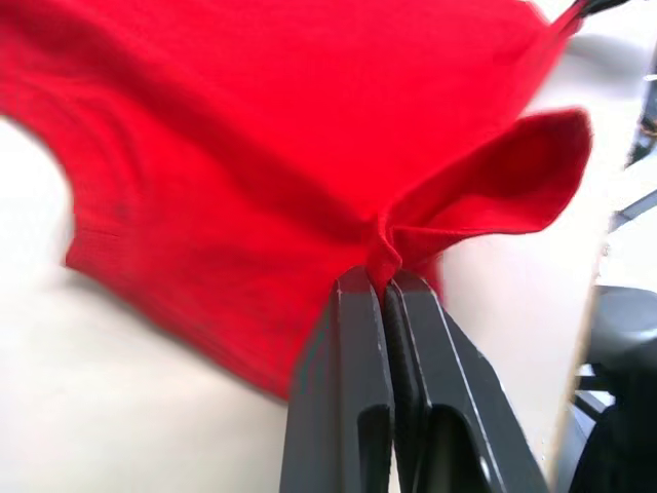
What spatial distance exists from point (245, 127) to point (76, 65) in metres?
0.086

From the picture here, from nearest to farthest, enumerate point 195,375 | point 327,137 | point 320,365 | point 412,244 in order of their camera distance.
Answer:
1. point 320,365
2. point 412,244
3. point 195,375
4. point 327,137

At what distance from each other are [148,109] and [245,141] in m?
0.048

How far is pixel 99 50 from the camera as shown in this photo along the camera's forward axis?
18.3 centimetres

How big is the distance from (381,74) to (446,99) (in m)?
0.042

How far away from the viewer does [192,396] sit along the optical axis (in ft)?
0.451

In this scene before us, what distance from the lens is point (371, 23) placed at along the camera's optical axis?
0.263 metres

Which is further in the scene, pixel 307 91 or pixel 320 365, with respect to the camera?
pixel 307 91

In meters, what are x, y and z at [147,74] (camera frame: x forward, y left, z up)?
(0.182, 0.083, 0.079)

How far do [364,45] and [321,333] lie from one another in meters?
0.228

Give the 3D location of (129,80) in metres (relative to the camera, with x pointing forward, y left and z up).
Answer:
(0.183, 0.091, 0.077)

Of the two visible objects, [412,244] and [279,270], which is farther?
[279,270]

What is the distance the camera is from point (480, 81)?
25.9 cm

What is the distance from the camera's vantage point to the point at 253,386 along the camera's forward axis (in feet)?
0.470

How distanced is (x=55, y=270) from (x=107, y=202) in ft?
0.103

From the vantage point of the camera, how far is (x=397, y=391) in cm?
6.4

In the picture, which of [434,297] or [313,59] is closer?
[434,297]

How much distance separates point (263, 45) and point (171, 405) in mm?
187

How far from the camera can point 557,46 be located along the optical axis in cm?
31.1

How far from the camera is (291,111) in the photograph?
0.202 metres

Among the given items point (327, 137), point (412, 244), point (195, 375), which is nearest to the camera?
point (412, 244)

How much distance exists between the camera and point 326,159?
0.188 metres

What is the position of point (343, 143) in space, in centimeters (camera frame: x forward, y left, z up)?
(20.1, -0.8, 5.2)
